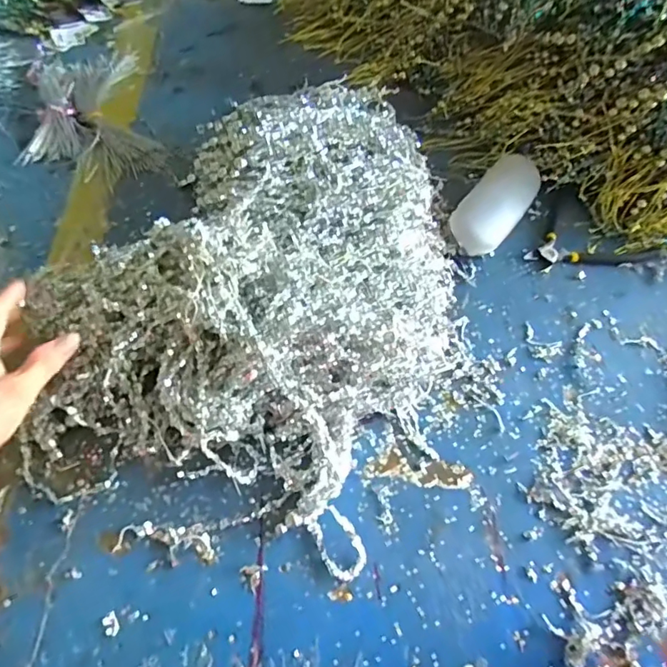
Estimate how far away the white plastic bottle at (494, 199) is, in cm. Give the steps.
Edge pixels: (533, 162), (459, 247)
Actual size ≈ 12.6 cm
Size in the image = √((533 - 459)² + (247 - 162)²) = 113 px
Focal length ≈ 510 px
Distance = focal length · actual size / size in the image = 510 · 12.6 / 113 = 56.9 cm
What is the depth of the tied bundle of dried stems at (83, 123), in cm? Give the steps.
Edge pixels: (18, 157), (176, 156)
Actual size ≈ 20.0 cm
Size in the image = √((176 - 18)² + (157 - 156)²) = 158 px
Distance = focal length · actual size / size in the image = 510 · 20.0 / 158 = 64.6 cm
